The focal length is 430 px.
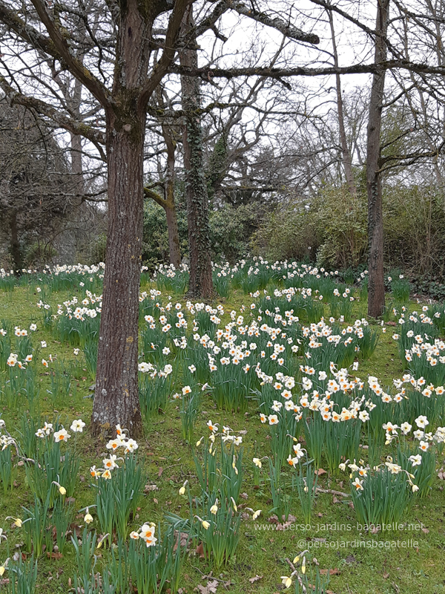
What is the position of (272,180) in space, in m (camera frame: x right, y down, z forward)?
(1.87, -4.34, 16.05)

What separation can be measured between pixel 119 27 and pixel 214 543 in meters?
3.40

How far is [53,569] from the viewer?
2033 millimetres

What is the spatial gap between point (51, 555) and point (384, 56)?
6.63 meters

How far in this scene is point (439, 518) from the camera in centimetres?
253

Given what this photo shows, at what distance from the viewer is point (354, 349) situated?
4656mm

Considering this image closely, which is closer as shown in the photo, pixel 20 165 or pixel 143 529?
pixel 143 529

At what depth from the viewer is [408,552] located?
225 centimetres

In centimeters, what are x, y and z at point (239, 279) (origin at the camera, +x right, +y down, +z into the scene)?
(31, -32, 788)

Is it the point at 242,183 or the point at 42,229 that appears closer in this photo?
the point at 42,229

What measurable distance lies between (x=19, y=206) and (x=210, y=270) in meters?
6.03

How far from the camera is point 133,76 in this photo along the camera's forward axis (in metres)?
2.98

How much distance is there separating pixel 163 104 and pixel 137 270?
18.7 ft

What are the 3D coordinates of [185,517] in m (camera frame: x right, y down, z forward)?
(-0.21, 1.25, 2.44)

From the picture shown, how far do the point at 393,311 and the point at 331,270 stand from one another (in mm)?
2993

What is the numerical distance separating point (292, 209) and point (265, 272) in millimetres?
3898

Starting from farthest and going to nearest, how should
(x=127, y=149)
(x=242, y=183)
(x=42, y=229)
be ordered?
(x=242, y=183) → (x=42, y=229) → (x=127, y=149)

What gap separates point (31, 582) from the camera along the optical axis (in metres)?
1.63

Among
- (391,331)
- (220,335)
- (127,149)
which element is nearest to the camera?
(127,149)

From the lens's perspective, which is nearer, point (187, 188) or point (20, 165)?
point (187, 188)

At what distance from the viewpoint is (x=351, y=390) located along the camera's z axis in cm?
365

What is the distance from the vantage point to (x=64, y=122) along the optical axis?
128 inches

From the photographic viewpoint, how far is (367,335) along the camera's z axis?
493cm
